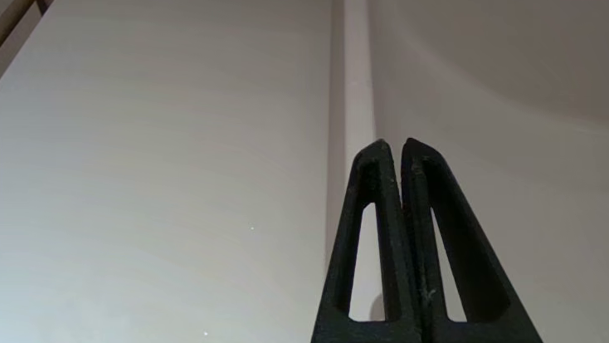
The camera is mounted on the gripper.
[INFO] camera range to the counter located at (108, 167) (centimetres): 32.6
[INFO] pixel (489, 143)/pixel (295, 252) farther from lens: pixel (489, 143)
[INFO] pixel (192, 189) or pixel (129, 26) in front: pixel (192, 189)
